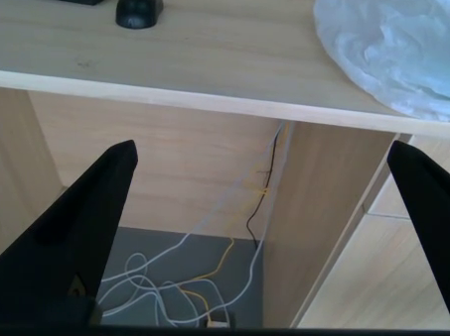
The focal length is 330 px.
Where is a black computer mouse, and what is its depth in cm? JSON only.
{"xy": [140, 4], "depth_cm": 44.7}
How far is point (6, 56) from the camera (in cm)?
38.3
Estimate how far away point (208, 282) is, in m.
1.244
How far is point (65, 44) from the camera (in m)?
0.413
